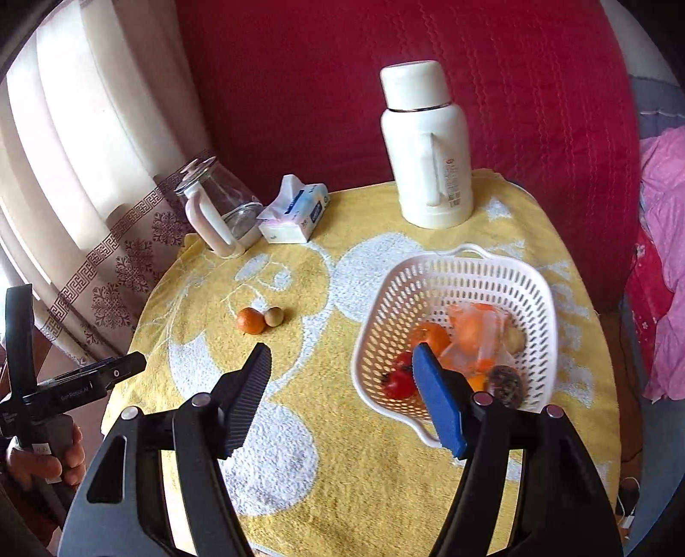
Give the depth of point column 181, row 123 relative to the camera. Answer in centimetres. ~77.9 centimetres
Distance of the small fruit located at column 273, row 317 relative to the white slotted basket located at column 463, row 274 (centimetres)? ~23.9 centimetres
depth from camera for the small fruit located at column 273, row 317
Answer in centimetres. ~34.1 centimetres
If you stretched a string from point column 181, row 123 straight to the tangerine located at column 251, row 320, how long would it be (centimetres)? ~96.7 centimetres
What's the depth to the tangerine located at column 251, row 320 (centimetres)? ~33.5 centimetres
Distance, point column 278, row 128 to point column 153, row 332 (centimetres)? ~81.1 centimetres
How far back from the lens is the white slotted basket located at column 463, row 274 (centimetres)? ~24.9 centimetres
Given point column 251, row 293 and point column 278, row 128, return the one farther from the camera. Point column 278, row 128
